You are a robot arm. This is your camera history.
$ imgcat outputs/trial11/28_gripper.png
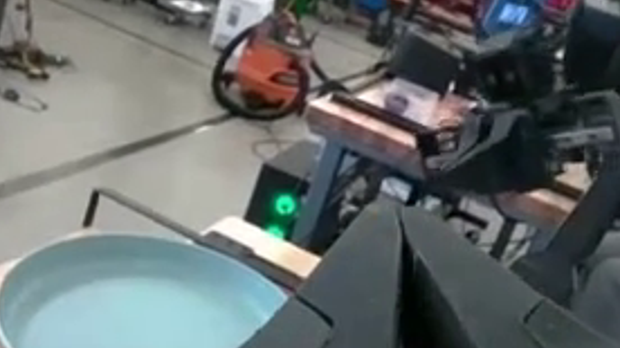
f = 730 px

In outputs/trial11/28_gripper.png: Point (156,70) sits 4.73 m from the camera.
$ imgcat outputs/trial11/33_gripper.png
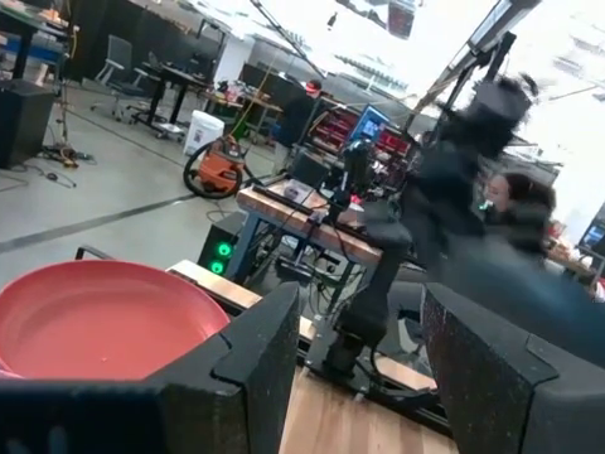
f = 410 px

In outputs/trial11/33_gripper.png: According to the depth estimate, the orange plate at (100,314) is 0.39 m from the camera.
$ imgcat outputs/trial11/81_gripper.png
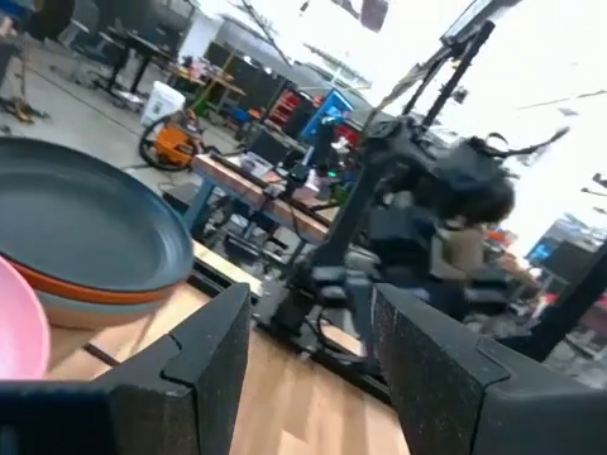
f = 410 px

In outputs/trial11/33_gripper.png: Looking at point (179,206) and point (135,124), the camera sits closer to point (179,206).
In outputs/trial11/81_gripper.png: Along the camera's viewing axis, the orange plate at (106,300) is 0.27 m out.
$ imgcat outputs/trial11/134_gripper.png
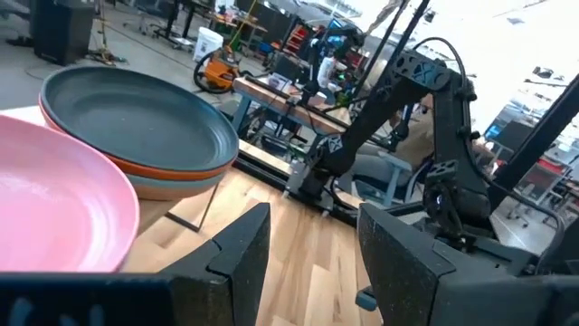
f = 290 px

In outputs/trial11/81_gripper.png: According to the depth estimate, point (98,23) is 4.95 m from the camera.
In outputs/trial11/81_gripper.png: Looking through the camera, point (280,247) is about 3.02 m away.
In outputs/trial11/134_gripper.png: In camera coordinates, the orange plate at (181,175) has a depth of 0.27 m.
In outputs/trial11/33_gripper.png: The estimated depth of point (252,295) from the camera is 0.92 m.
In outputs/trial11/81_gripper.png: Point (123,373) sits 0.06 m from the camera.
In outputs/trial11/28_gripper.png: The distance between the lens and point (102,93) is 4.00 m.
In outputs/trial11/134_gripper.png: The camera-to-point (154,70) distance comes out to 3.73 m.
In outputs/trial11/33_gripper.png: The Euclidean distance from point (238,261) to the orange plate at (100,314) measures 1.67 m.
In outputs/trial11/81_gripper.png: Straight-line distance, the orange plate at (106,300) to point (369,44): 5.27 m.
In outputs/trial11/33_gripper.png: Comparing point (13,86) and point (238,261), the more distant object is point (13,86).
